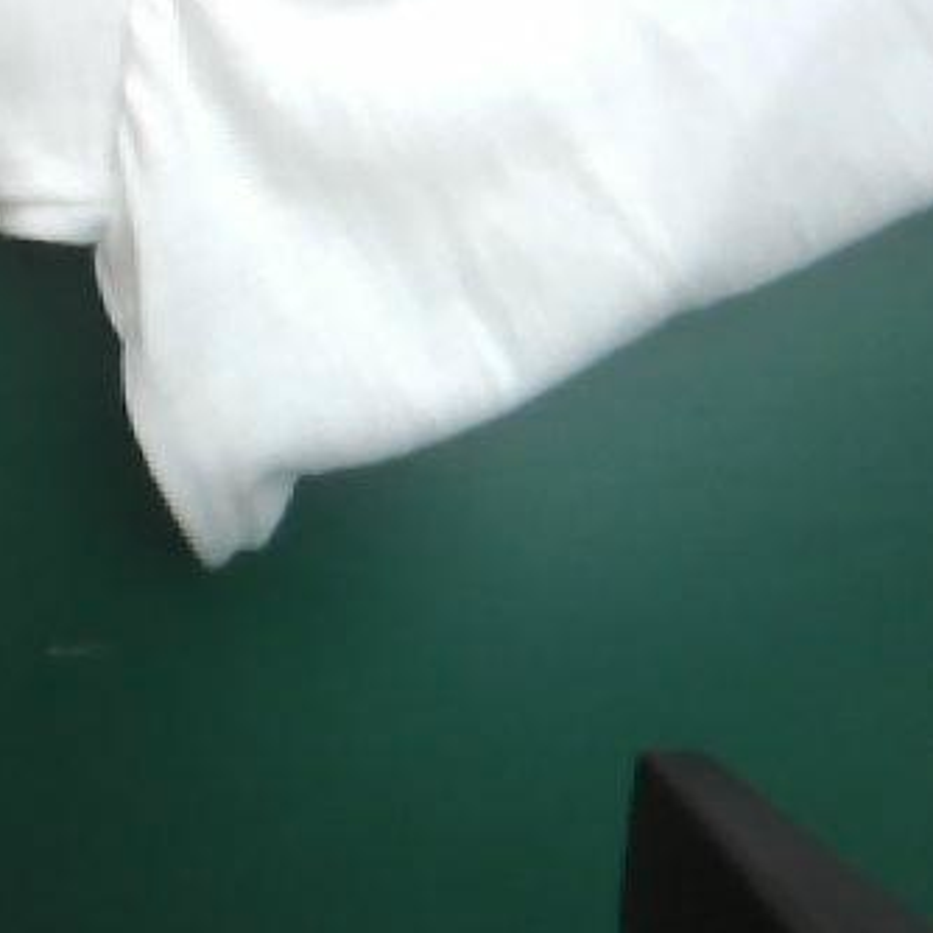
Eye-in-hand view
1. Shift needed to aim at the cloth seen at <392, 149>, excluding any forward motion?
right 1.2 centimetres and up 5.0 centimetres
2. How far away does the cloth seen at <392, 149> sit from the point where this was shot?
about 17.6 centimetres
